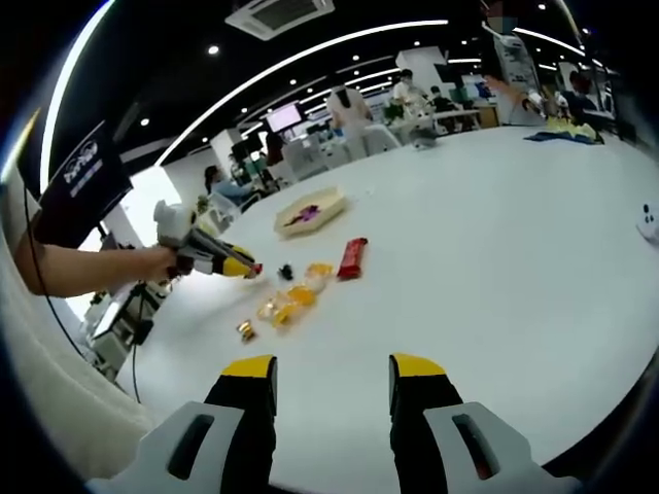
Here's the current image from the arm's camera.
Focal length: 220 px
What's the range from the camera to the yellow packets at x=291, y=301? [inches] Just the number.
11.1
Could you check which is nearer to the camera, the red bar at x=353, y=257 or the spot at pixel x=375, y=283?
spot at pixel x=375, y=283
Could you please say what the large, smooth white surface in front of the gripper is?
A table
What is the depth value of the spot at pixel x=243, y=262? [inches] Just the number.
13.6
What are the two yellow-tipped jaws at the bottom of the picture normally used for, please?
Gripping and picking up objects
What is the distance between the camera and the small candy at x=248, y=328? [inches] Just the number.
11.0
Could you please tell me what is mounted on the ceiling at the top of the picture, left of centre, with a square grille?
An air conditioning vent
